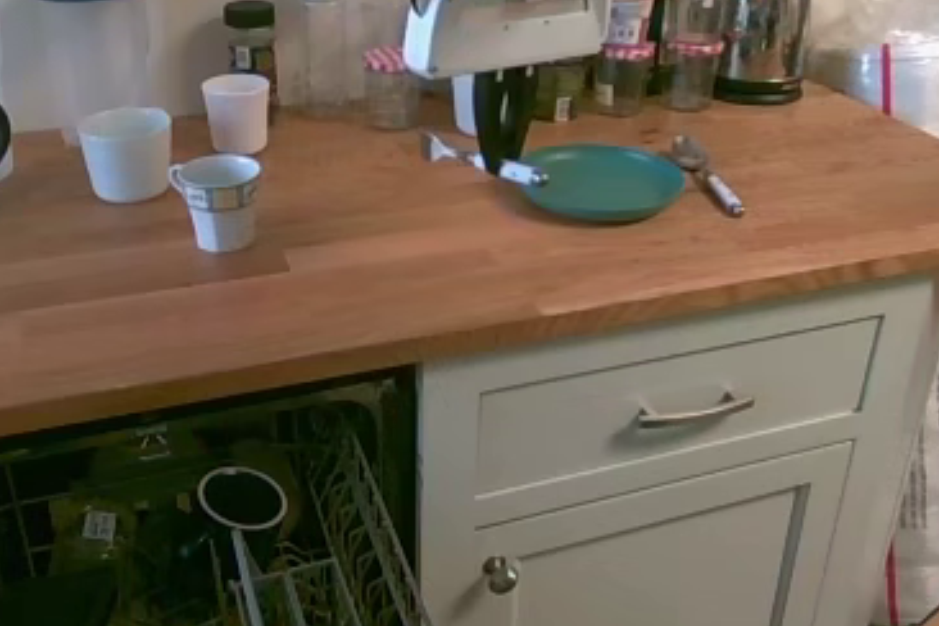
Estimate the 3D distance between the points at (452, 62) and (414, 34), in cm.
3.9
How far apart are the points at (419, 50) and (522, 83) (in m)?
0.117
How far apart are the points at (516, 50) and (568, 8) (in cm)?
6.3
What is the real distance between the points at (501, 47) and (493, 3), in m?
0.038
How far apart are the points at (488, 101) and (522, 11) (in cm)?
8.1
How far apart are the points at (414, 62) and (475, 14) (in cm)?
6.3
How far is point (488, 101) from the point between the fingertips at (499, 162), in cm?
6.7
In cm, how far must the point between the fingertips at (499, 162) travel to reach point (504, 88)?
7.5
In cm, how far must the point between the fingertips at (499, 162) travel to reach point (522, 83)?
7.7
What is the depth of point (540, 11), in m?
0.861
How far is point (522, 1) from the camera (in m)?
0.846
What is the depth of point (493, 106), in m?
0.876
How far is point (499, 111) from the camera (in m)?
0.882
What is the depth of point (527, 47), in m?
0.863
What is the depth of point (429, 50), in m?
0.808
